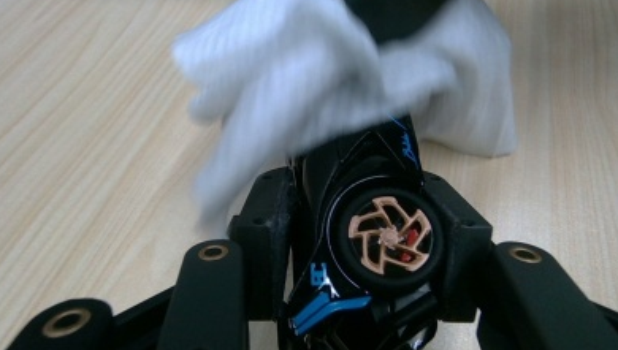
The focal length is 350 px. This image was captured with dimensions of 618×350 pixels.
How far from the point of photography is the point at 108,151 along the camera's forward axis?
173 millimetres

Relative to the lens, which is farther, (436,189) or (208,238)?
(208,238)

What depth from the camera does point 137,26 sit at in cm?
22.3

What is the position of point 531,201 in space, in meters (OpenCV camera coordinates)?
(0.091, 0.011, 0.138)

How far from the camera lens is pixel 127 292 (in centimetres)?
13.7

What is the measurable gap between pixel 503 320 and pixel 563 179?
4.39 inches

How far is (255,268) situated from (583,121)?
0.547ft

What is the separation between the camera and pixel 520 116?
16.0 cm

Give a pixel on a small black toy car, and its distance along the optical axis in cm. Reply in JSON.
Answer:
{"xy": [381, 236], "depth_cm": 7.4}

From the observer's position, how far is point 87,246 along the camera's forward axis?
0.148 m

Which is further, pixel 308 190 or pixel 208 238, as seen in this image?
pixel 208 238

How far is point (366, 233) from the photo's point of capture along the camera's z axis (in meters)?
0.074

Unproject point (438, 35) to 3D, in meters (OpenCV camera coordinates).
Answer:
(0.037, -0.040, 0.098)

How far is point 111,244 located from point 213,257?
0.104 metres

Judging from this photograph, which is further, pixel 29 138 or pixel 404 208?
pixel 29 138

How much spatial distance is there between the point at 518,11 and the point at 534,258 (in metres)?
0.189

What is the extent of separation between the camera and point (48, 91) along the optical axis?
0.200 meters

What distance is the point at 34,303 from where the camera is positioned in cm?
13.8
